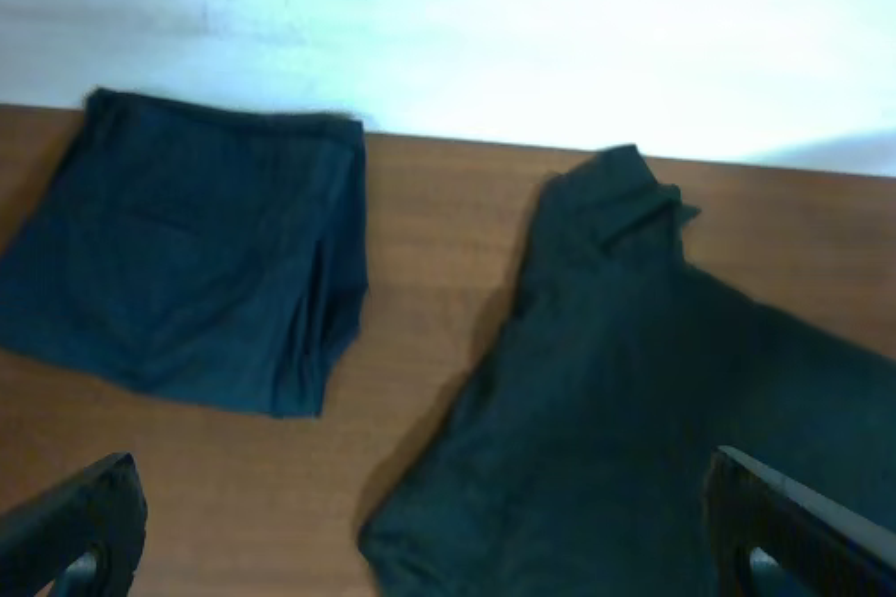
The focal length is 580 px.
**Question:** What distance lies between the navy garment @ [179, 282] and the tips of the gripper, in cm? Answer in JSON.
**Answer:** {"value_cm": 41.4}

